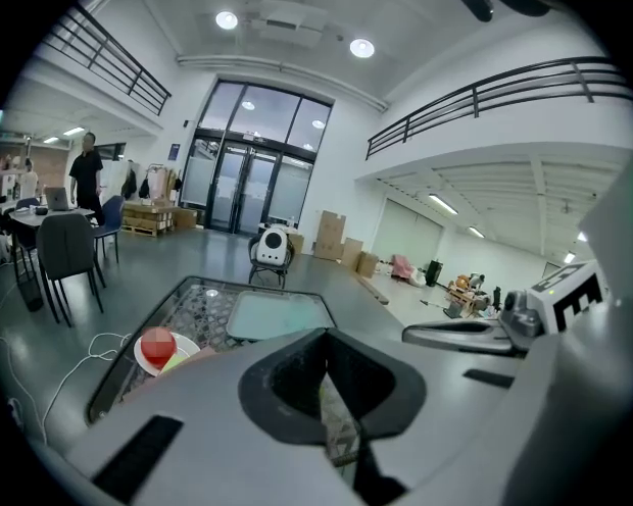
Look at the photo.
Point to any tray.
=> x=274, y=314
Give the depth of the surface at x=397, y=150 relative to the camera. I need it in feet. A rough figure will do. Answer in a sentence.
=> Judging by eye, the surface at x=397, y=150 is 9 feet from the camera.
